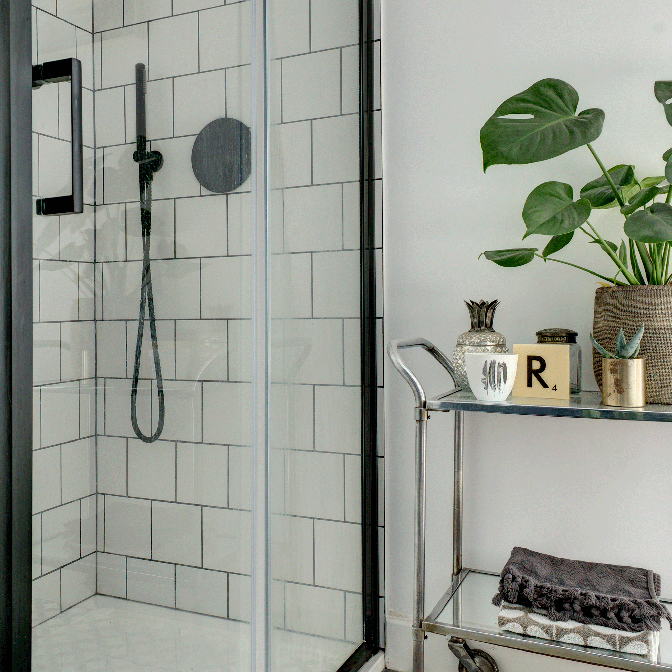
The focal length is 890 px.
How far does the camera sit from the silver pineapple jar seen at (477,338) (m)? Number only.
1.75
what's the real distance the gold metal pot seen at (624,381) to the spot at (48,347)
I need it in m. Number only.
0.98
Estimate the real-world distance between the ceramic cup seen at (490,375) and the silver pineapple jar seen at (477,338). I need it in m. Number only.
0.11
How far into the scene is the ceramic cup seen at (490,375), counting from the camera (m)? Number only.
1.65
Please tell me the depth of the spot at (442,73) as seen from the camera. I need it in m. Number only.
1.97
Could you figure out which of the spot at (544,515) and the patterned folded towel seen at (575,631) is farther away?
spot at (544,515)
Looking at this photo, what's the depth of the glass jar with metal lid seen at (572,352) (m)? Number only.
1.73
Depth to the spot at (48,347), please. I need it in m. Number only.
1.17
